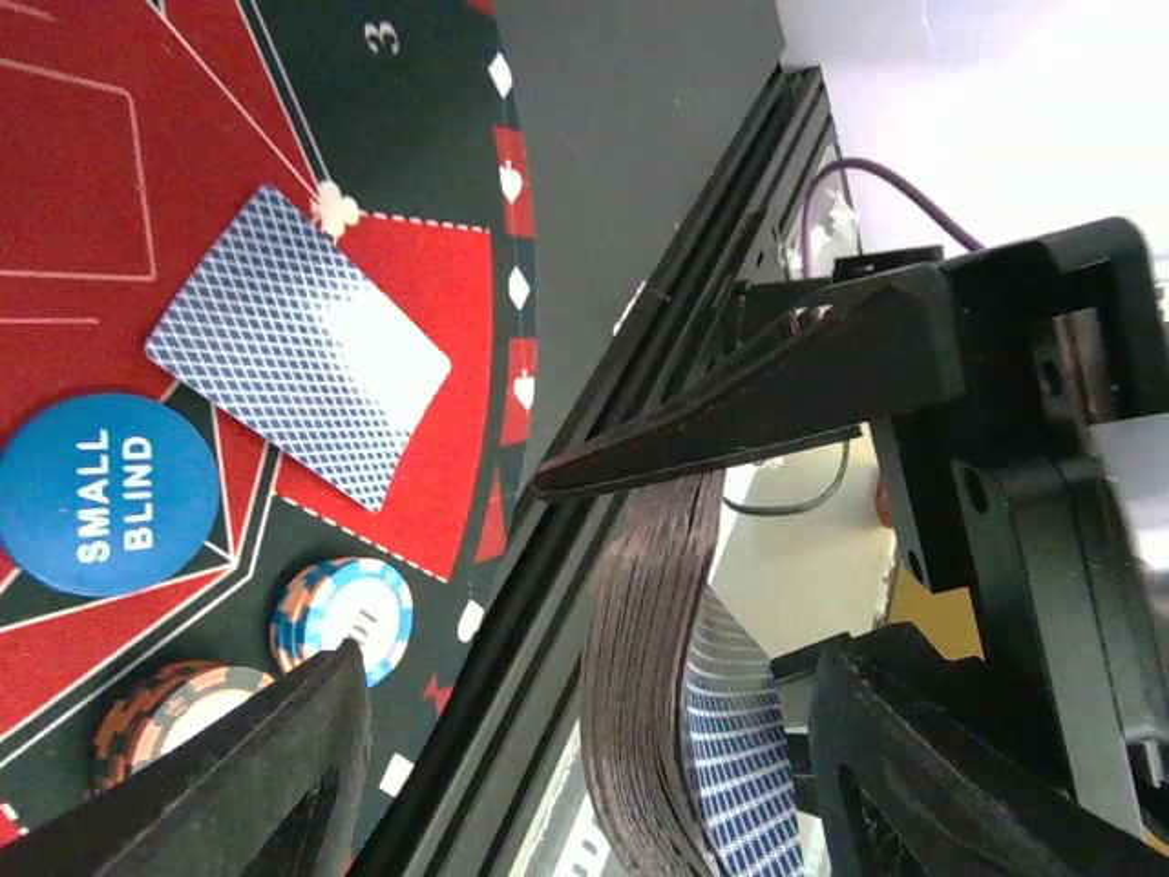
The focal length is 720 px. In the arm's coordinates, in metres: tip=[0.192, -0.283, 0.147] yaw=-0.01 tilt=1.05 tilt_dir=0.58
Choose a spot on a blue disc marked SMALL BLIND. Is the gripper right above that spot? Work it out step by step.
Blue disc marked SMALL BLIND: pixel (108, 494)
Going straight down, the gripper lands at: (591, 690)
Gap right in the picture: about -0.008 m
Gap up in the picture: about 0.025 m
Picture right, in the arm's axes = (cos(yaw), sin(yaw)) = (cos(-0.01), sin(-0.01)) = (1.000, -0.010)
Picture up, in the arm's axes = (-sin(yaw), cos(yaw)) = (0.010, 1.000)
Move = gap right * picture right + gap up * picture up = -0.008 * (1.000, -0.010) + 0.025 * (0.010, 1.000) = (-0.008, 0.025) m
Goal = tip + move = (0.192, -0.283) + (-0.008, 0.025) = (0.184, -0.258) m
Length of the move = sqrt((-0.008)^2 + 0.025^2) = 0.026 m
Lined up (within 0.02 m)? 0.026 >= 0.02, so no
